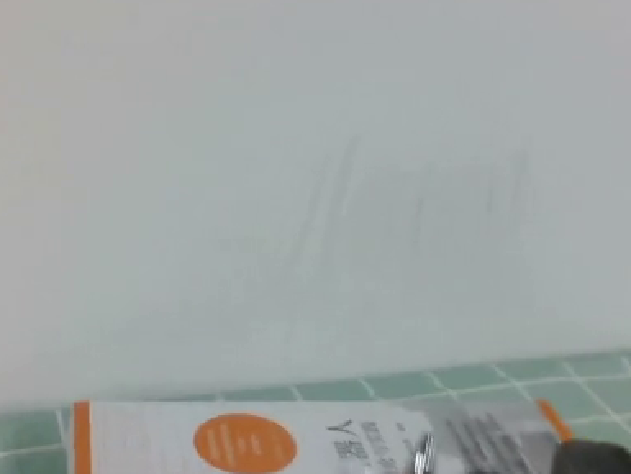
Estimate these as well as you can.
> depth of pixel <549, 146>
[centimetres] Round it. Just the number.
60
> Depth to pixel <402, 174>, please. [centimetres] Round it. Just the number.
57
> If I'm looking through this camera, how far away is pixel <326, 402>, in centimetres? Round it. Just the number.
55
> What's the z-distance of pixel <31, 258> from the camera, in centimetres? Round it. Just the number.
51
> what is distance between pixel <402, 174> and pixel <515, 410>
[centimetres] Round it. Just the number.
15
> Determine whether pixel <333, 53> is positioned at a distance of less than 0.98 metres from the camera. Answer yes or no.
Yes
